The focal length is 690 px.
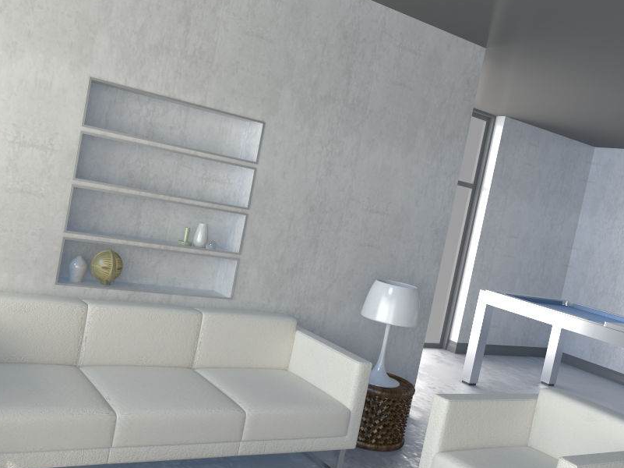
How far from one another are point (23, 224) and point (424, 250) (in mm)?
2447

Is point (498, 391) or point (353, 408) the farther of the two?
point (498, 391)

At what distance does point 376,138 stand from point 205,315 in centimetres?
152

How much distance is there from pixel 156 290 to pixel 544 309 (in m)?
3.10

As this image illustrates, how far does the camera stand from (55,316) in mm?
3103

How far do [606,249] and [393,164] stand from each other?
14.2 ft

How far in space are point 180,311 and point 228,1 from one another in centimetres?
158

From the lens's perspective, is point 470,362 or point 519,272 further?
point 519,272

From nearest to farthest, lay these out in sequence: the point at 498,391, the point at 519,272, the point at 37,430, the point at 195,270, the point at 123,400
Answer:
the point at 37,430
the point at 123,400
the point at 195,270
the point at 498,391
the point at 519,272

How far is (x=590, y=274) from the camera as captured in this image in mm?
7689

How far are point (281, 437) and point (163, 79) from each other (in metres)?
1.81

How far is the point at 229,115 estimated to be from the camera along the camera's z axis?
12.4 ft

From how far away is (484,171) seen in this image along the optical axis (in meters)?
7.14

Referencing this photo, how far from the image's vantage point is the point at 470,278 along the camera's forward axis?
711 cm

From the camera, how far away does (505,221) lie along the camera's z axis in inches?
286

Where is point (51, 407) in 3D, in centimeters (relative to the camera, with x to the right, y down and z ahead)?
(-97, 65, 259)

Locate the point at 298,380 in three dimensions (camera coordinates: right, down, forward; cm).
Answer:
(-7, 76, 359)

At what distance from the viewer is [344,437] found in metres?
3.33

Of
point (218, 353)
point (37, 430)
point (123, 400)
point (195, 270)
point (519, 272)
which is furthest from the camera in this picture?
point (519, 272)

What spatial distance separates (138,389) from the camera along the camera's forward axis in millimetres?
2970

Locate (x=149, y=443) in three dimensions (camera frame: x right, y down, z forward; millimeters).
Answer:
(-651, 838, 2773)

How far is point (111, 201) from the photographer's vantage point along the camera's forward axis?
3.61 metres

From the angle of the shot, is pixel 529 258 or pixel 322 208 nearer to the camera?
pixel 322 208
